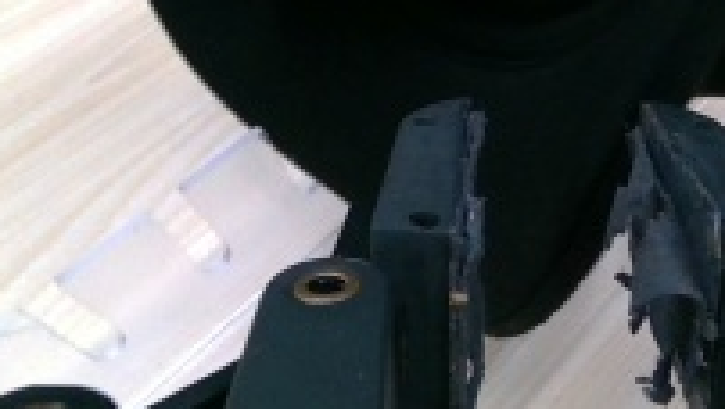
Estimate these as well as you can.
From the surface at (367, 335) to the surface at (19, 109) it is thirty-four centimetres.
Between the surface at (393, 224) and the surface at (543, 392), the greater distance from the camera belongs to the surface at (543, 392).
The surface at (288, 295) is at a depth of seven centimetres.
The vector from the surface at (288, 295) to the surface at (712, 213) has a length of four centimetres.
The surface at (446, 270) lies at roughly eight centimetres from the camera.
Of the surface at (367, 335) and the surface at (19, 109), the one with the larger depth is the surface at (19, 109).
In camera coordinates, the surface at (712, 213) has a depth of eight centimetres.
